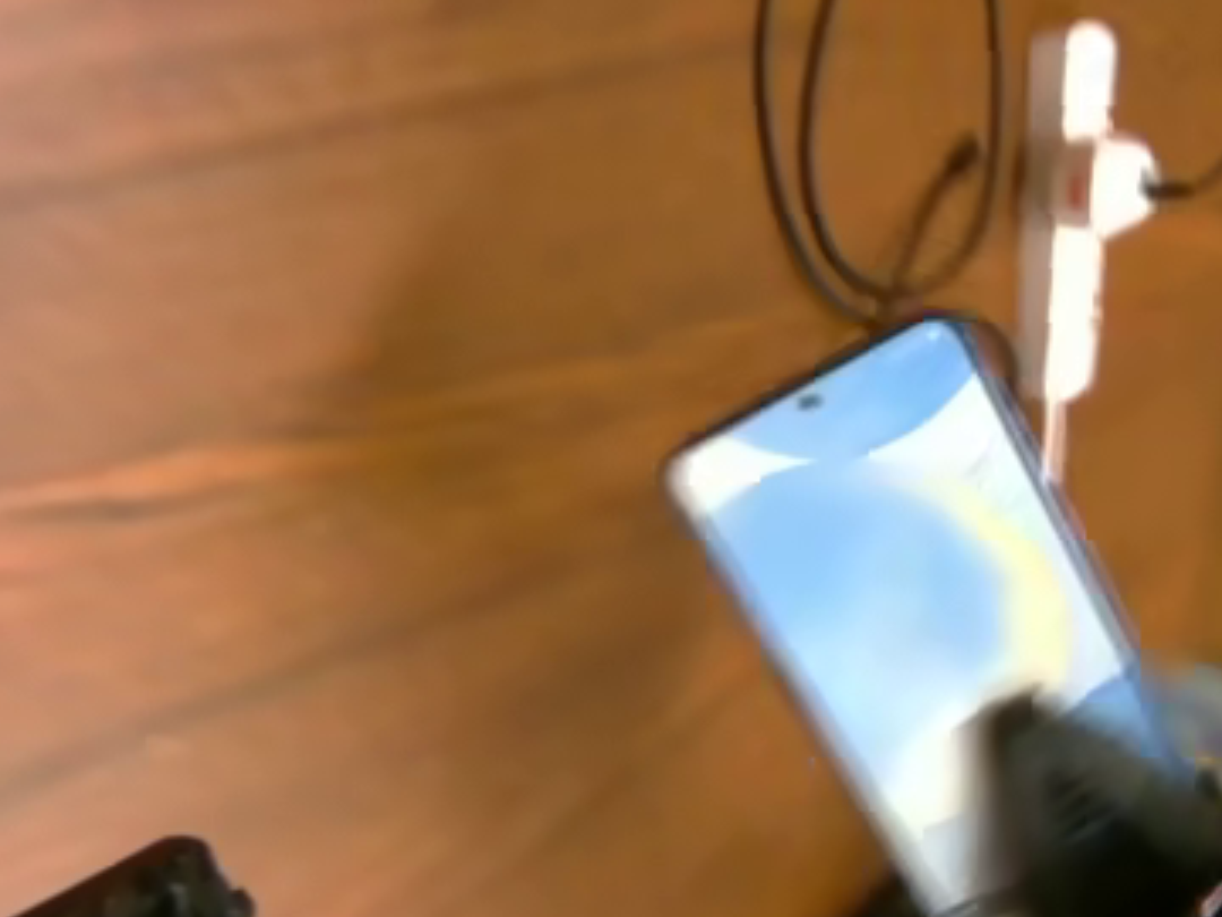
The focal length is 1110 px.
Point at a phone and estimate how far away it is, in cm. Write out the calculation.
Pixel: (877, 514)
Edges: (809, 717), (1089, 549)
Apparent size = sqrt((1089 - 809)**2 + (717 - 549)**2) = 327 px
Actual size ~ 7.8 cm
Distance = focal length * actual size / apparent size = 1110 * 7.8 / 327 = 26.5 cm
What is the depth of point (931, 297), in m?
0.57
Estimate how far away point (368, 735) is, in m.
0.37
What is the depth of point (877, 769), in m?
0.27
